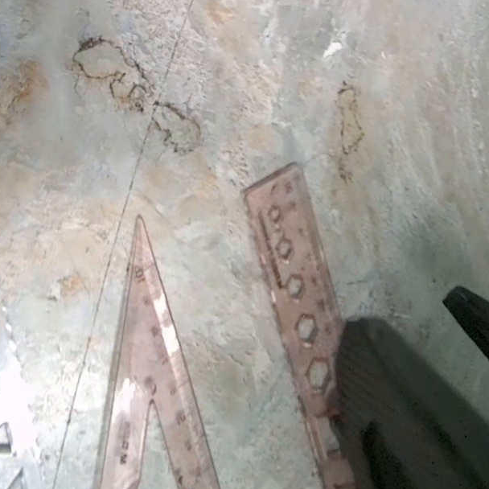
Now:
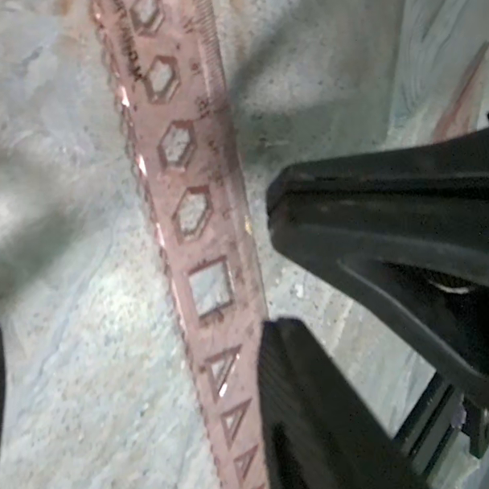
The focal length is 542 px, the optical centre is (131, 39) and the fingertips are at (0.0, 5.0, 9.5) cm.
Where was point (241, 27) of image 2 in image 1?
[377, 234]
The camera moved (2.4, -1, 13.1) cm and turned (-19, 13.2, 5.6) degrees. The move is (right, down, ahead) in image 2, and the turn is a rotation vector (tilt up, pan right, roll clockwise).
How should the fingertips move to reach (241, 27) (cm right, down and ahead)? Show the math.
Match in image 1: (377, 234)
Lens distortion: small
With the camera's turn undone = (377, 234) rotated by (19, -13.2, -5.6) degrees = (236, 23)
Parallax in x = 236 − 241 = -5 px, too small to triangulate
Depth by eye ≈ 13.6 cm
Right of the camera = (x − centre x) × depth ÷ focal length = (241 − 131) × 13.6 ÷ 542 = 2.8 cm
Down from the camera = (y − centre y) × depth ÷ focal length = (27 − 39) × 13.6 ÷ 542 = -0.3 cm
Offset = (right, down, depth) − fingertips = (2.8, -0.3, 13.6) − (0.0, 5.0, 9.5) = (2.8, -5.3, 4.1) cm
Between the fingers? no
